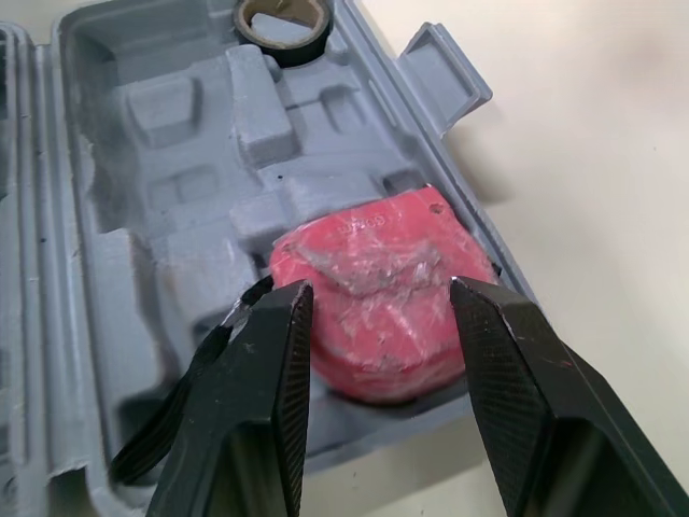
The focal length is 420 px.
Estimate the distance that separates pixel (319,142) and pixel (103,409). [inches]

4.4in

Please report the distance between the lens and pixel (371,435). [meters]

0.100m

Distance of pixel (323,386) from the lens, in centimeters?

11.4cm

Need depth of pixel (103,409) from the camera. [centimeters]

10.7cm

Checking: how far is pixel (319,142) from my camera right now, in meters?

0.161m

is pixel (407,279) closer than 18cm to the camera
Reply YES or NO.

YES

